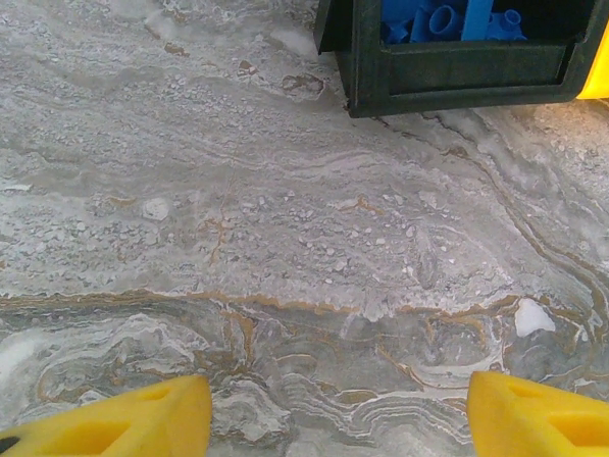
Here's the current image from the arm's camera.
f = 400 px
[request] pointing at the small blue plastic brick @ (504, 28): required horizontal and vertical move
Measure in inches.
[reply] Right 3.3 inches and up 3.3 inches.
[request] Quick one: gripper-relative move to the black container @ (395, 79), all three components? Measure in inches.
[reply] Right 1.0 inches, up 2.5 inches and forward 4.4 inches.
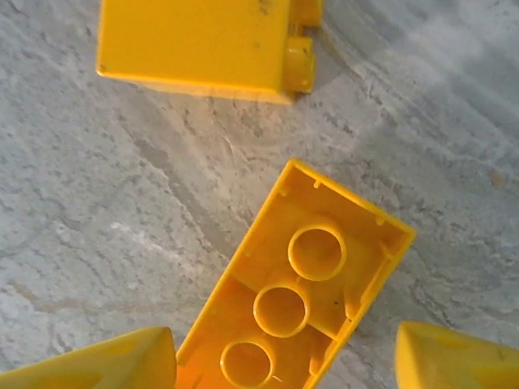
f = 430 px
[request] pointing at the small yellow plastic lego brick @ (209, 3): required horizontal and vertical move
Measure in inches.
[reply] Left 0.6 inches and up 2.7 inches.
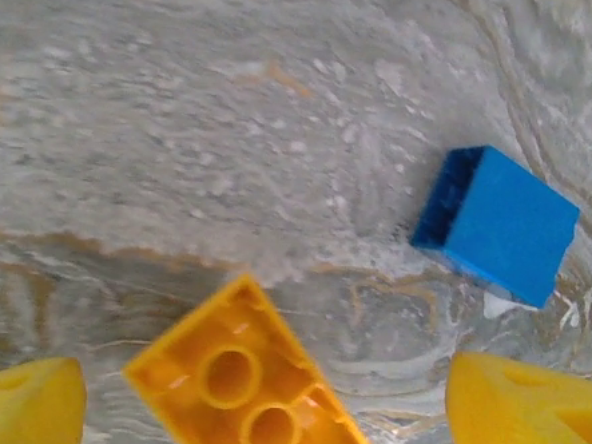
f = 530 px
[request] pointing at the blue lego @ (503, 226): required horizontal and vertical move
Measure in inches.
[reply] Right 2.5 inches and up 0.1 inches.
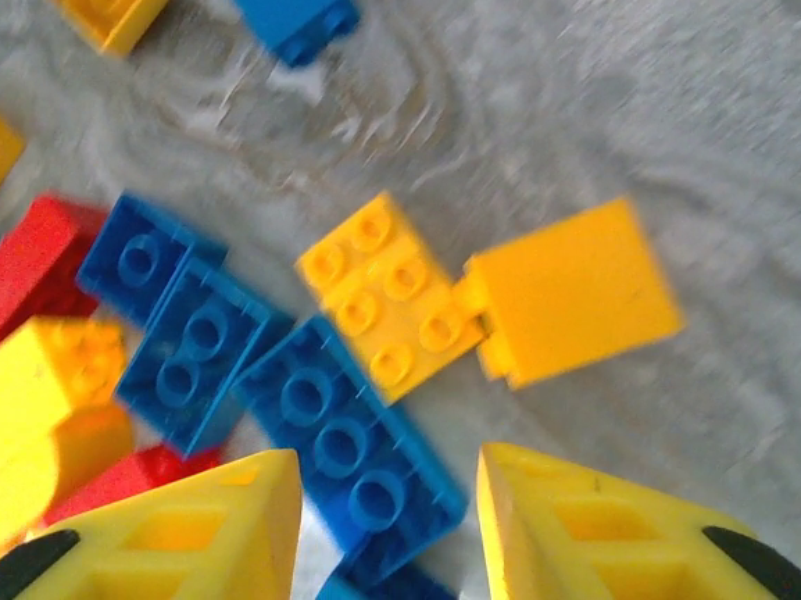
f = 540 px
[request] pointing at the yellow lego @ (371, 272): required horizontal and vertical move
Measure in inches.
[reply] Left 0.2 inches and up 0.3 inches.
